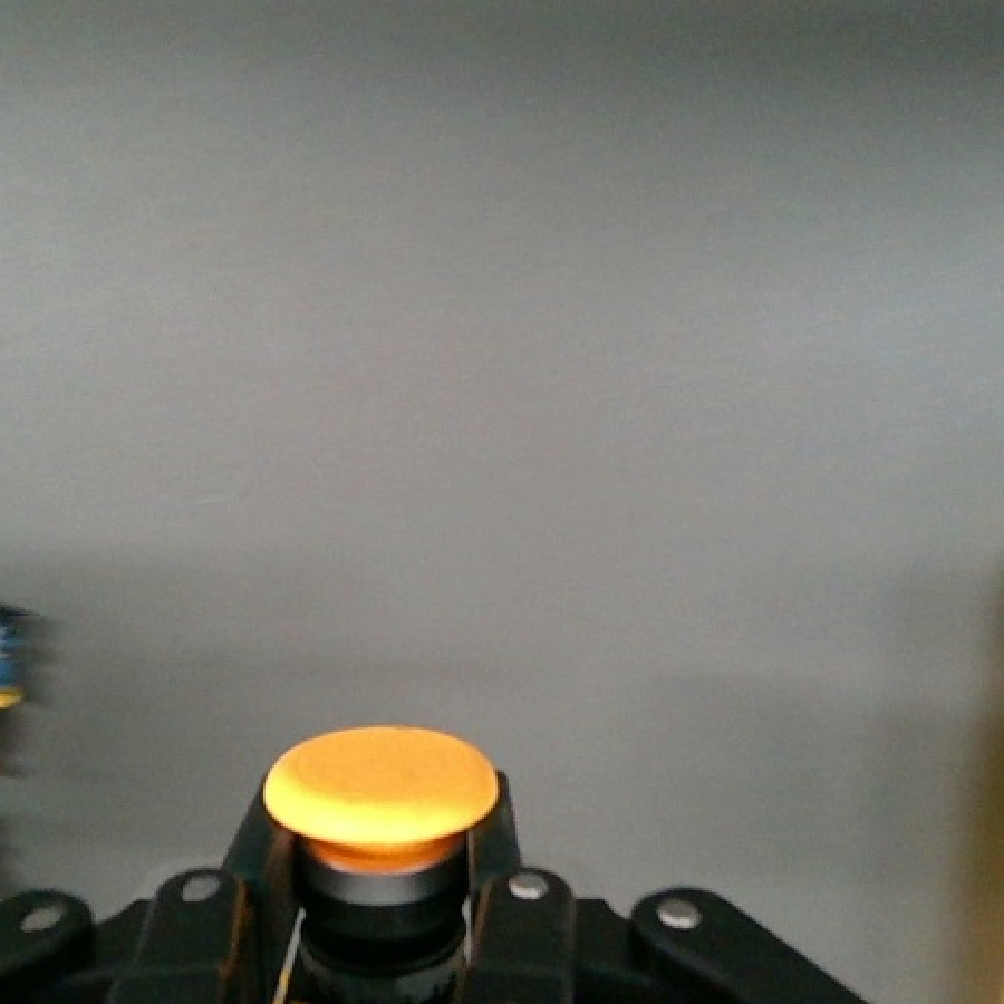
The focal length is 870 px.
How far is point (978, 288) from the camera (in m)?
0.318
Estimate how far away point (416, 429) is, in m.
0.346
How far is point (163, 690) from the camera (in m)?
0.376
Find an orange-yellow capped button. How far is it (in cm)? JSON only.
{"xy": [382, 790], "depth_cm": 14.1}
